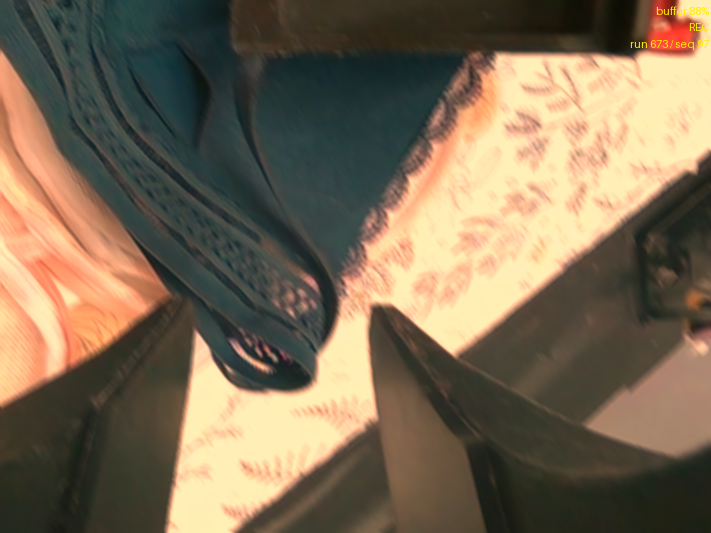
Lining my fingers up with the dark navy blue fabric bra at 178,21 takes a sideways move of 26 millimeters to the left.
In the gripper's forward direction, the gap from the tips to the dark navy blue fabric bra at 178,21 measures 70 millimeters.
